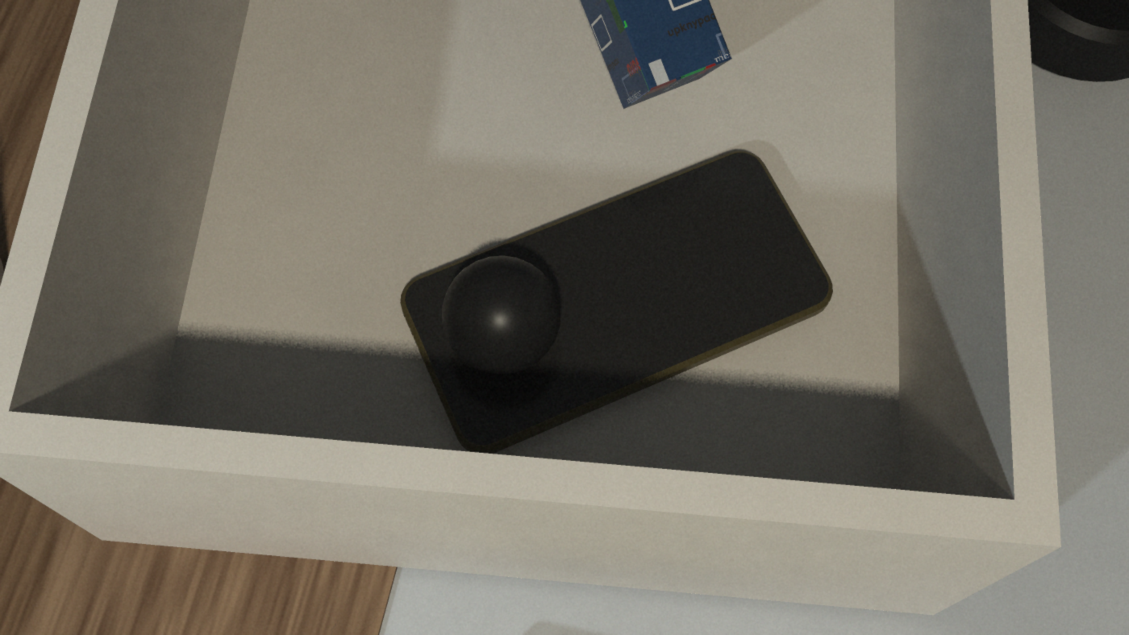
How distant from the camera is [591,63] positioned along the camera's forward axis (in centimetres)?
52.6

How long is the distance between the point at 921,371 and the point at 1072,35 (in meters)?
0.166

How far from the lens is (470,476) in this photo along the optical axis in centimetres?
33.9

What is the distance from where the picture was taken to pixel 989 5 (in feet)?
1.313

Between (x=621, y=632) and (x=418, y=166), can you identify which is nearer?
(x=621, y=632)

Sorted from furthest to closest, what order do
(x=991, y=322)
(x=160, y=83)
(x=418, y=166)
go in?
(x=418, y=166) → (x=160, y=83) → (x=991, y=322)

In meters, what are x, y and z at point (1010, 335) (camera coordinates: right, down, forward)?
(0.127, 0.005, 0.356)

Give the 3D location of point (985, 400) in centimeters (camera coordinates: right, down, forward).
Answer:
(12.5, 2.5, 37.0)

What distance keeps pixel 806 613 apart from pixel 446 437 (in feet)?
0.477

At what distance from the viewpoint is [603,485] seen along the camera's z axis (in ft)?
1.110

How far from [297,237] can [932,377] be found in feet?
0.810

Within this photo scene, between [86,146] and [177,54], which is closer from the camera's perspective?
[86,146]

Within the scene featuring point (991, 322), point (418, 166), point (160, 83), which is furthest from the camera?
point (418, 166)

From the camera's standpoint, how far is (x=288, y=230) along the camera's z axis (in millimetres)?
495

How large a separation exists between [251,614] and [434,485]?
14.2 cm

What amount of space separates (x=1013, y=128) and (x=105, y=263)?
0.948ft

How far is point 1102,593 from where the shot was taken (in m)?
0.451

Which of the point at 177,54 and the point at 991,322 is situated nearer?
the point at 991,322

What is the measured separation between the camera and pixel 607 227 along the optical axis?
488mm

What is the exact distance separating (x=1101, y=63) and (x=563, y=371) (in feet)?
0.851

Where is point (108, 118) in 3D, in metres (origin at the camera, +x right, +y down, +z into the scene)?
(-0.145, -0.063, 0.396)

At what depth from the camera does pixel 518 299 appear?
0.431m

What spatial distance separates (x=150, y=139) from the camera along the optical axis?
0.433m
